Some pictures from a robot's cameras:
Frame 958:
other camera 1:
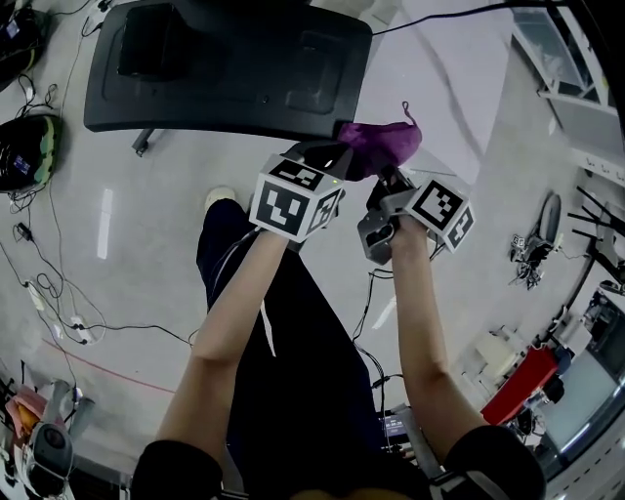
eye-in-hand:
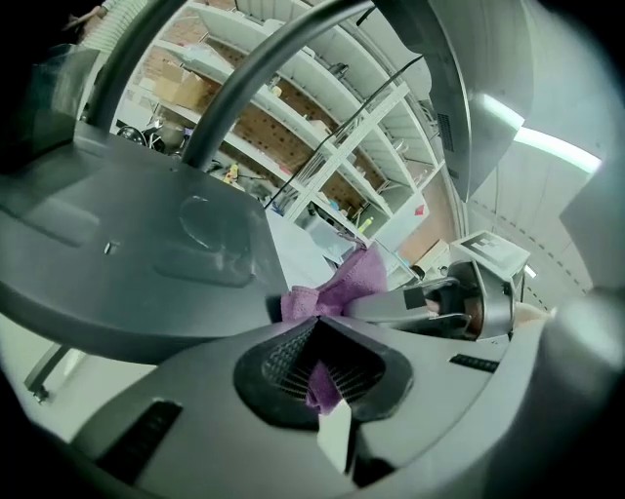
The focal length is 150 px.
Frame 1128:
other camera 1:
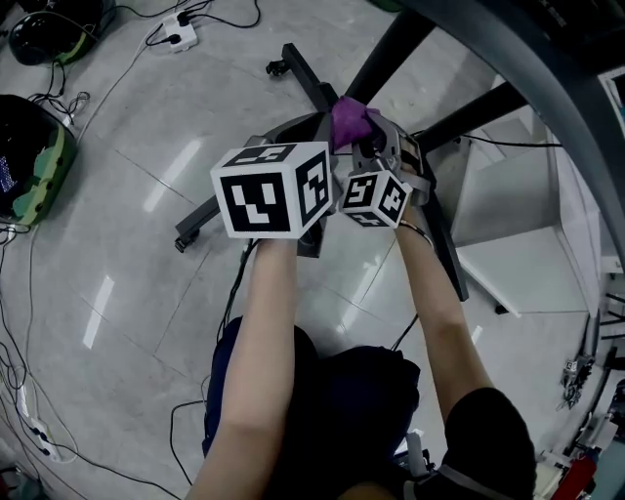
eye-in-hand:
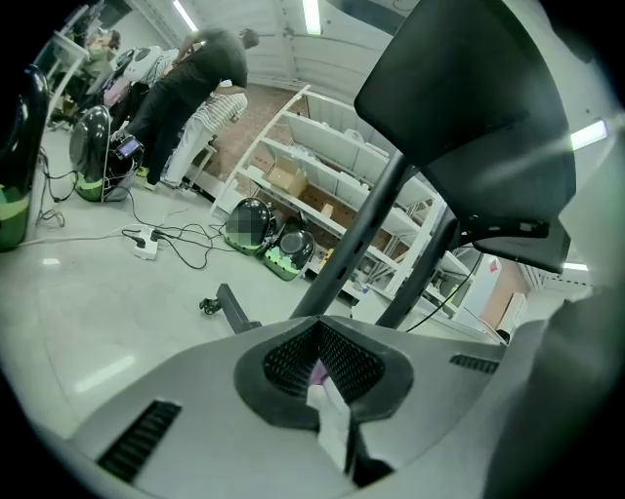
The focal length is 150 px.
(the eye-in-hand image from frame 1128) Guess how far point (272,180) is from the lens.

Close to 4.0 ft.

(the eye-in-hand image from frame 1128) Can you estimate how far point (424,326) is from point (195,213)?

They're about 5.9 ft apart.

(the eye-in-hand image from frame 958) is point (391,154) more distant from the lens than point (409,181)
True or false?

False

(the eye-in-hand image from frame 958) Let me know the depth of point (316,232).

I'd say 5.0 ft.

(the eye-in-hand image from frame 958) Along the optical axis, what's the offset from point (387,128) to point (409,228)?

by 1.3 ft

